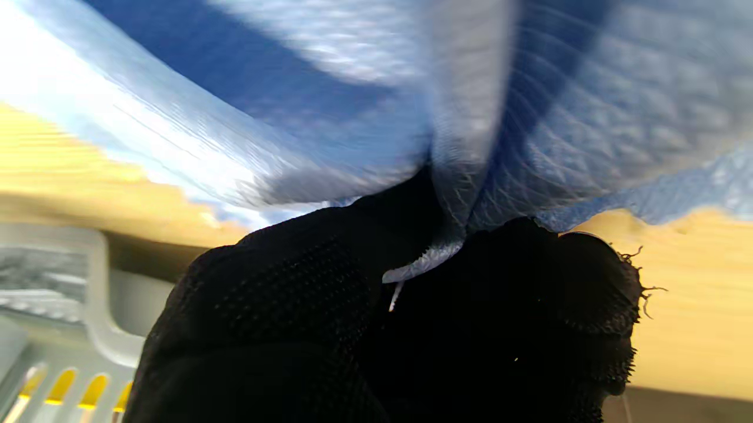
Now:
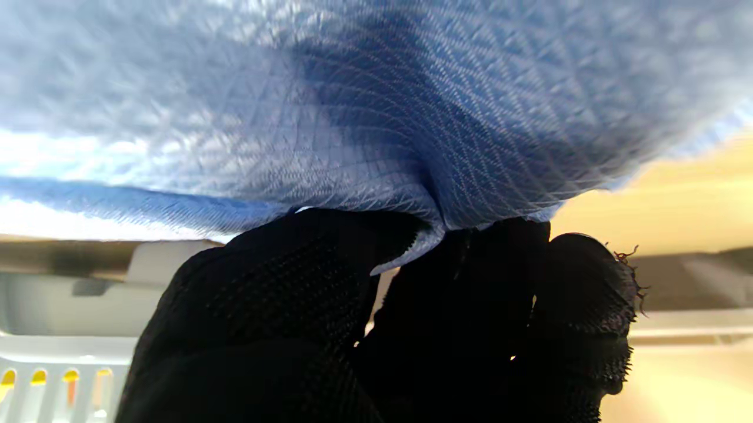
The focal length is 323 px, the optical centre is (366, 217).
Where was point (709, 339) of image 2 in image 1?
out of view
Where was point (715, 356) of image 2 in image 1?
out of view
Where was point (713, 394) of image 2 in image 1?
out of view
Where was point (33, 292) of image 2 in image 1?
[148, 295]
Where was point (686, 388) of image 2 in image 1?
out of view
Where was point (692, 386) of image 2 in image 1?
out of view
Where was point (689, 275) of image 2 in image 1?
out of view
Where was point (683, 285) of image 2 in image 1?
out of view
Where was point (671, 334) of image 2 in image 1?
out of view
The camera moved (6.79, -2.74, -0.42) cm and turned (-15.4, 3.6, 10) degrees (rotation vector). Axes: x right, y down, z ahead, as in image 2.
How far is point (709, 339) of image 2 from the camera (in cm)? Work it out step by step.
Same point in image 1: out of view, so can't triangulate
Estimated depth ≈ 47.0 cm
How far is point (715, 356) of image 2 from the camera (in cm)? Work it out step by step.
Same point in image 1: out of view, so can't triangulate
Estimated depth ≈ 46.4 cm
